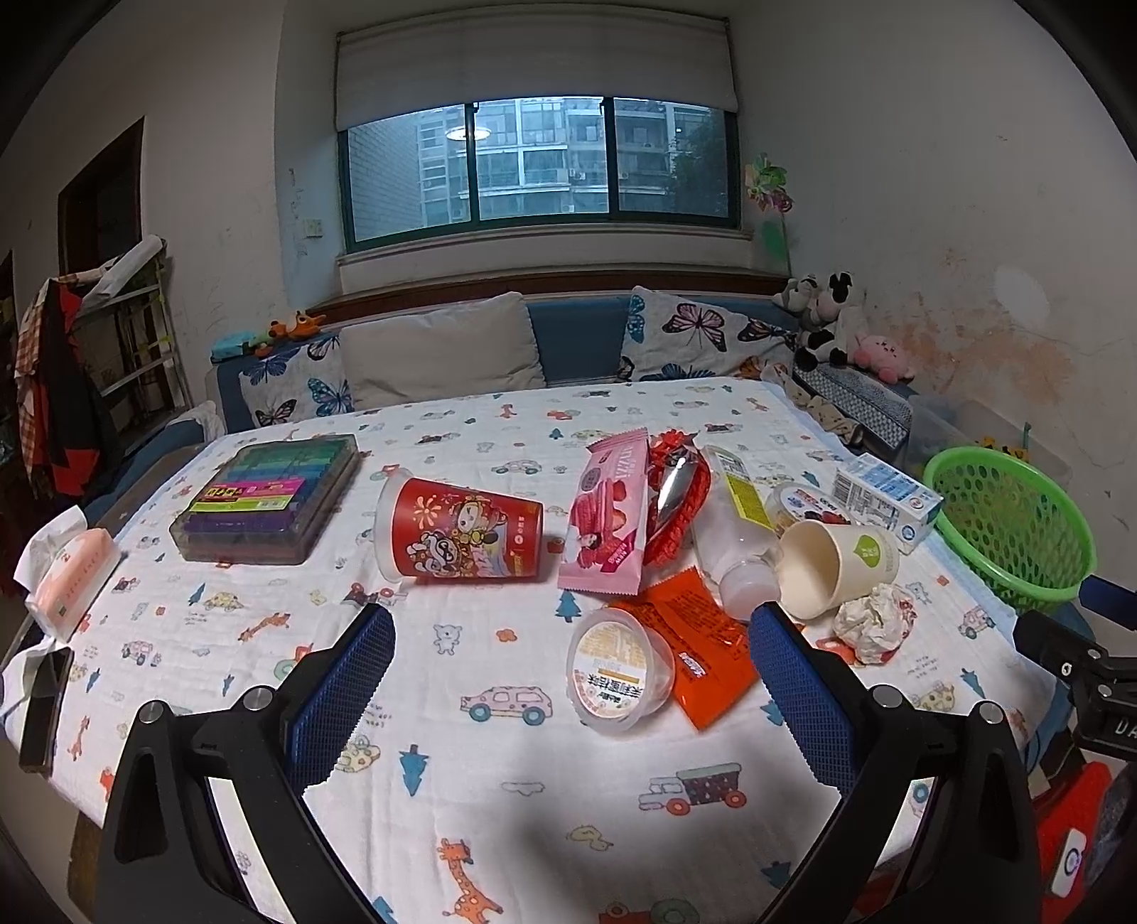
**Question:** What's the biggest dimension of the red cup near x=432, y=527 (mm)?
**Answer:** About 119 millimeters

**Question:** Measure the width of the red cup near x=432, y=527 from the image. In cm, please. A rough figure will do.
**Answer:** About 7 centimeters

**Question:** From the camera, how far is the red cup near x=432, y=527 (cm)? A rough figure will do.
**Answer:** About 29 centimeters

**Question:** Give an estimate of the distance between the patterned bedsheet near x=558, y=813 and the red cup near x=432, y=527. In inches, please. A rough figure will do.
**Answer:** About 8 inches

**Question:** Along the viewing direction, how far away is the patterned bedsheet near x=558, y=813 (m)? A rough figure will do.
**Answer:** About 0.18 meters

